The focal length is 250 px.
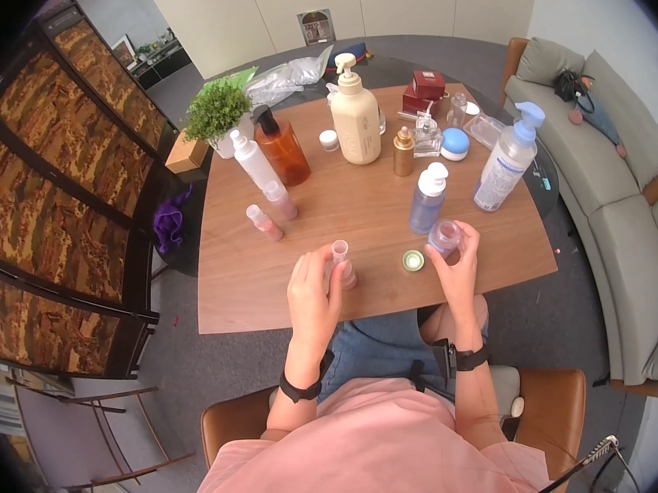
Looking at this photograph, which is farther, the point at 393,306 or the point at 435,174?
the point at 393,306

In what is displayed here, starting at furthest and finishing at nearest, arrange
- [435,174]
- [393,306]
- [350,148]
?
[350,148] > [393,306] > [435,174]

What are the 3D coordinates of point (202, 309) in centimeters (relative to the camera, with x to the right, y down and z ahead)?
(-26.6, 13.0, 47.3)

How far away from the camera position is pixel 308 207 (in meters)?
0.50

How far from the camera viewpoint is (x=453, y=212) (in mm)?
425

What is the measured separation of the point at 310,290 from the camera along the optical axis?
0.940 feet

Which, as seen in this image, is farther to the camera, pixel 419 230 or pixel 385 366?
pixel 385 366

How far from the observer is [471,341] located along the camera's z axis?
326 millimetres

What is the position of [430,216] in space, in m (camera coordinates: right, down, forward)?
(0.159, -0.049, 0.374)

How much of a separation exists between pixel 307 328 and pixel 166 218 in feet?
1.70

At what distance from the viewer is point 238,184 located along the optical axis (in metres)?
0.57

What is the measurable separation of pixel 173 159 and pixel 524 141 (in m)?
0.82

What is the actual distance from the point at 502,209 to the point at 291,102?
2.192ft

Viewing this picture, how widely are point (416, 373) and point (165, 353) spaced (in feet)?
4.51

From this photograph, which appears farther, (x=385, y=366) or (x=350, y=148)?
(x=385, y=366)

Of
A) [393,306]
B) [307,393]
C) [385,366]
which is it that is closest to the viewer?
[307,393]

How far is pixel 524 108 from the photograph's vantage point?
0.678 feet

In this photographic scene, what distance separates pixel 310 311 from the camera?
0.29 metres

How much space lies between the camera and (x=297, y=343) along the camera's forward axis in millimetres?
308

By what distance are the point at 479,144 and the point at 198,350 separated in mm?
1446

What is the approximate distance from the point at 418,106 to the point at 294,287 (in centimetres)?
52.0

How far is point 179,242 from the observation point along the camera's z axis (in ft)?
1.86

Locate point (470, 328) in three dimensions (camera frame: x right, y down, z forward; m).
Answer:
(0.216, 0.126, 0.329)
